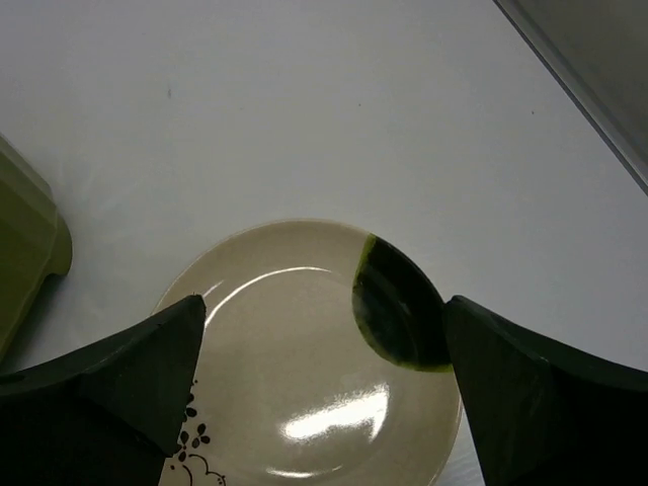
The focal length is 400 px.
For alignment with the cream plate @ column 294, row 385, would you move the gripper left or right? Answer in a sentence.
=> Pretty sure it's left.
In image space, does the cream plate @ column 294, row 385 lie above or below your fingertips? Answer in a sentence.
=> In the camera image, the cream plate @ column 294, row 385 is below the fingertips.
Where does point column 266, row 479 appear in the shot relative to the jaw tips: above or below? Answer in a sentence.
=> Point column 266, row 479 appears below the jaw tips in the shot.
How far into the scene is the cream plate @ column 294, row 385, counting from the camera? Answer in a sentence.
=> I'd say 19.0 centimeters.
